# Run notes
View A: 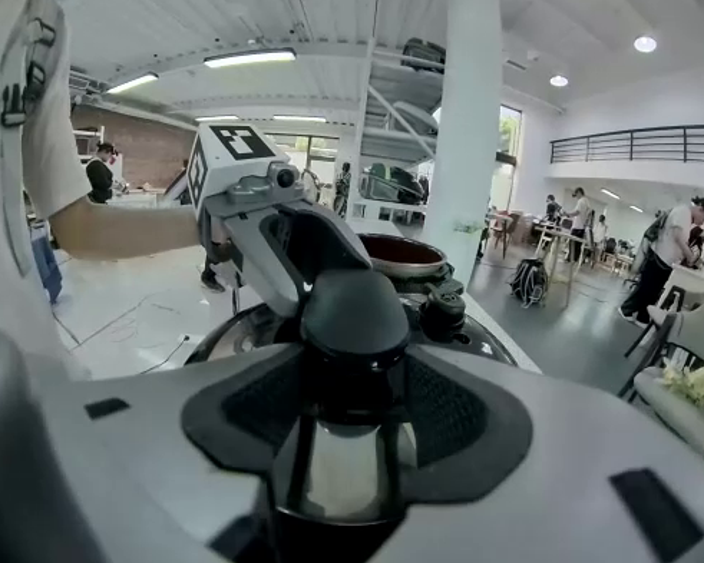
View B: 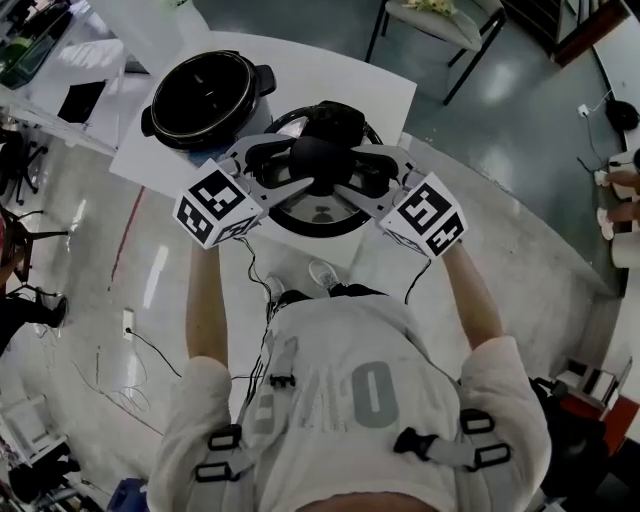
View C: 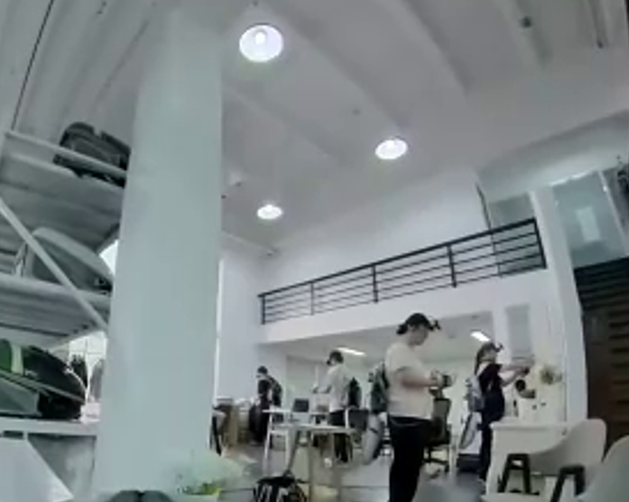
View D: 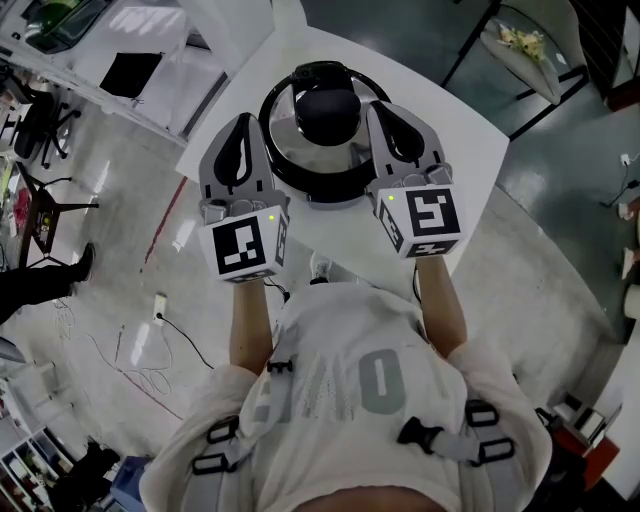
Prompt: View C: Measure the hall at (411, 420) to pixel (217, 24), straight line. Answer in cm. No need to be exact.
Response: About 278cm apart.

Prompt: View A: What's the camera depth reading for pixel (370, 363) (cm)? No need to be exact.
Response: 9cm or so.

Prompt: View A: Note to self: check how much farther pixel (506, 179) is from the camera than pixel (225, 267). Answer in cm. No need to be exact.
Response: Around 483cm deeper.

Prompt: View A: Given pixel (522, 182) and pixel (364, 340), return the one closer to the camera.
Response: Pixel (364, 340) is the nearer one.

